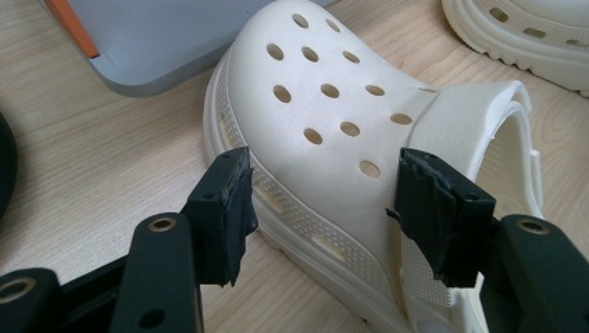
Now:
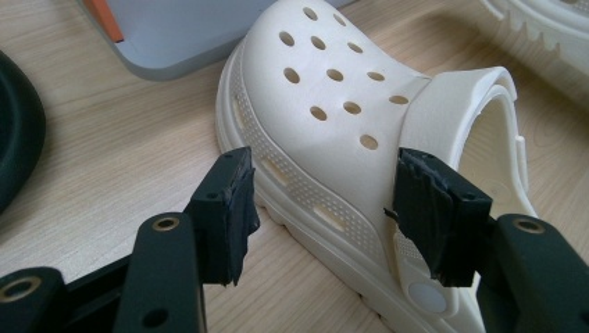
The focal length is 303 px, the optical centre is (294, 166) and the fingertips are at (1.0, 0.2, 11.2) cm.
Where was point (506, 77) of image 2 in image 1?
[521, 91]
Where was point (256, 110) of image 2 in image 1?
[244, 133]
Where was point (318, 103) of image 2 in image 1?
[313, 124]
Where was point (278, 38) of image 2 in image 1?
[266, 51]
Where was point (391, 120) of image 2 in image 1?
[393, 143]
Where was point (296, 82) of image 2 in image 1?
[287, 101]
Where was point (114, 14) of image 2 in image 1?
[88, 26]
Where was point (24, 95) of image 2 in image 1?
out of view
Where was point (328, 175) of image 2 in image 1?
[326, 205]
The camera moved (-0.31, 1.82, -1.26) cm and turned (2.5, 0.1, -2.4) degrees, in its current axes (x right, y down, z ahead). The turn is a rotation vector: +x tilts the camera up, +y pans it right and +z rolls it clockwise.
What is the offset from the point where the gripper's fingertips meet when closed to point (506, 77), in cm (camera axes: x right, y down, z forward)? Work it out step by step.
Match in image 1: (521, 91)
Lens distortion: small
With the camera's turn undone = (521, 91) rotated by (-2.5, -0.1, 2.4) degrees = (521, 114)
Disparity in y = 114 − 77 = 37 px
Pixels from centre = 114 − 166 = -52 px
Depth = (focal length × move down − pixels from centre × move ahead) ÷ disparity = (303 × 1.82 − (-52) × (-1.26)) ÷ 37 = (551.46 − 65.52) ÷ 37 = 485.94 ÷ 37 = 13.1 cm
Right of the camera = (x − centre x) × depth ÷ focal length = (506 − 294) × 13.1 ÷ 303 = 9.2 cm
Down from the camera = (y − centre y) × depth ÷ focal length = (77 − 166) × 13.1 ÷ 303 = -3.8 cm
From the fingertips = (right, down, depth) − fingertips = (9.2, -3.8, 13.1) − (1.0, 0.2, 11.2) = (8.2, -4.0, 1.9) cm
Between the fingers? no
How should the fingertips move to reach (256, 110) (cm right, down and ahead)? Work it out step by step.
Match in image 1: (244, 133)
Lens distortion: small
With the camera's turn undone = (244, 133) rotated by (-2.5, -0.1, 2.4) degrees = (245, 144)
Disparity in y = 144 − 110 = 34 px
Pixels from centre = 144 − 166 = -22 px
Depth = (focal length × move down − pixels from centre × move ahead) ÷ disparity = (303 × 1.82 − (-22) × (-1.26)) ÷ 34 = (551.46 − 27.72) ÷ 34 = 523.74 ÷ 34 = 15.4 cm
Right of the camera = (x − centre x) × depth ÷ focal length = (256 − 294) × 15.4 ÷ 303 = -1.9 cm
Down from the camera = (y − centre y) × depth ÷ focal length = (110 − 166) × 15.4 ÷ 303 = -2.8 cm
From the fingertips = (right, down, depth) − fingertips = (-1.9, -2.8, 15.4) − (1.0, 0.2, 11.2) = (-2.9, -3.0, 4.2) cm
Between the fingers? no
